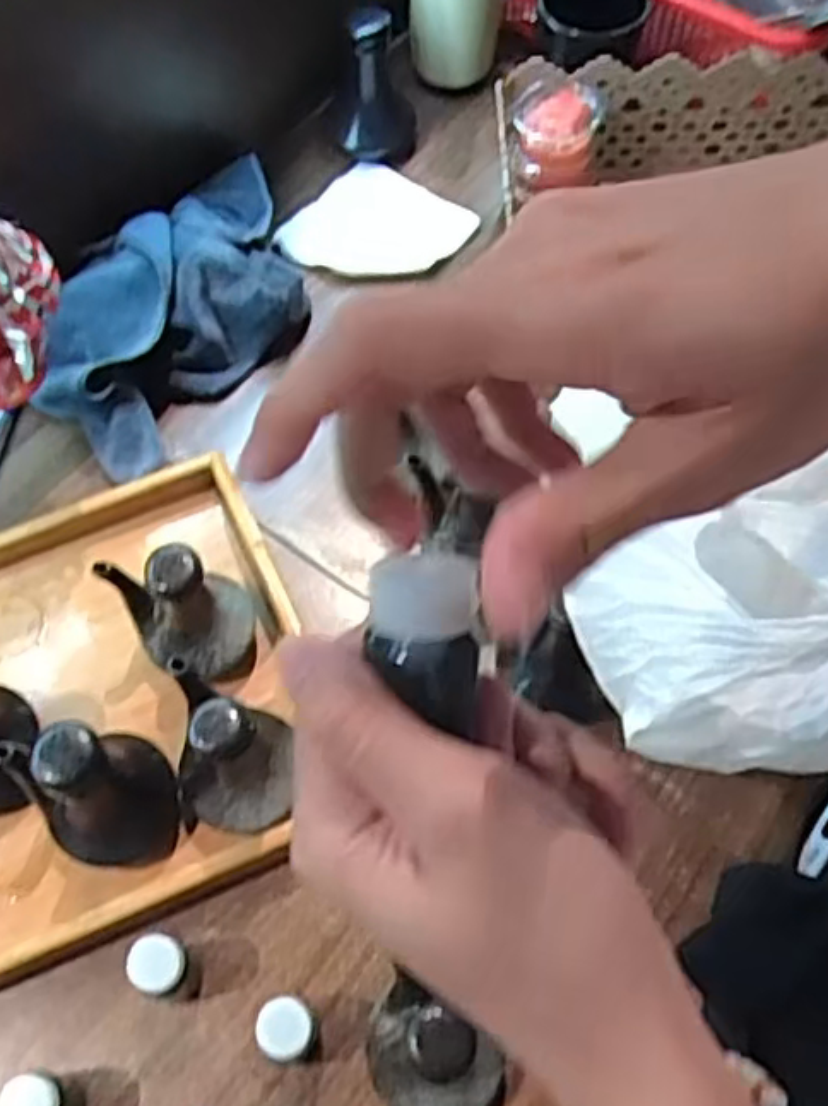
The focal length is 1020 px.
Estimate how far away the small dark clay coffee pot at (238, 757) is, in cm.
53.8
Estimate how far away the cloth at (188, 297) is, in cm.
70.7
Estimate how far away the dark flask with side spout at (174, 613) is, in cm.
57.4
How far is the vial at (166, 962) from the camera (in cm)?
51.2
